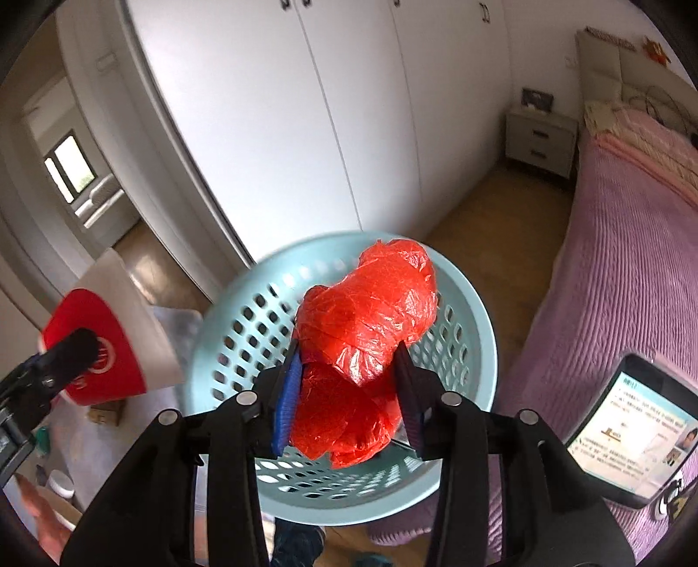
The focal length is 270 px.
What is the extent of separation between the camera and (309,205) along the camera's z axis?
67.7 cm

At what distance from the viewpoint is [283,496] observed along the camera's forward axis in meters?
0.140

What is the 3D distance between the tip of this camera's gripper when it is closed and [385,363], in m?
0.027

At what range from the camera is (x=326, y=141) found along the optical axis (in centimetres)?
62.1

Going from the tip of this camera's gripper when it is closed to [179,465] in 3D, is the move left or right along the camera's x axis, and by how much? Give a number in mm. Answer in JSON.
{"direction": "left", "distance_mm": 47}

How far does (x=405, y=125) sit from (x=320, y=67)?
0.406 metres

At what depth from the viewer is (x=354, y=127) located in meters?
0.663

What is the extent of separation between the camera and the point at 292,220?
658 millimetres

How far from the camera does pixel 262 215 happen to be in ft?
1.917

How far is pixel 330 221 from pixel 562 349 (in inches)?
25.72

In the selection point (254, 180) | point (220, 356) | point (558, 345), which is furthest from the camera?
point (254, 180)

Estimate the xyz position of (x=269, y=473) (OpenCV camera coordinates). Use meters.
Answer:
(-0.068, 0.163, 0.182)

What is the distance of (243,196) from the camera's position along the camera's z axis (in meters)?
0.525

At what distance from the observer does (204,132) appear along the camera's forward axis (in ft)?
1.297

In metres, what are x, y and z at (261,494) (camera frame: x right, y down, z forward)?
(-0.059, 0.141, 0.133)

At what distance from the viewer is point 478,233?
1.198m

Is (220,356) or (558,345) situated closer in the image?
(220,356)

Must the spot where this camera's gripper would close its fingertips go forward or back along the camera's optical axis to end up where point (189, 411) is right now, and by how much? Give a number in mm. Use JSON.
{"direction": "forward", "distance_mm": 54}

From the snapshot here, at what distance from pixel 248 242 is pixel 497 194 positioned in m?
1.418

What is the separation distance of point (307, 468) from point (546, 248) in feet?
4.314

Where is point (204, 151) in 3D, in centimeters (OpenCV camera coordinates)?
(-27.3, -25.2, 41.5)

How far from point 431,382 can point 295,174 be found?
24.24 inches

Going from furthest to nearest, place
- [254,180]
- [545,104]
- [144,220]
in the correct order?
[545,104]
[144,220]
[254,180]

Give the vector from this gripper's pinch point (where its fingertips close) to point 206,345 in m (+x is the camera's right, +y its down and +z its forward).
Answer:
(-0.143, 0.025, 0.108)

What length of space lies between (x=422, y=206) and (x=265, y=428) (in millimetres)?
1162

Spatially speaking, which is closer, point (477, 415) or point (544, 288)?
point (477, 415)

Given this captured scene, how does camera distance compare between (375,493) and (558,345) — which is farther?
(558,345)
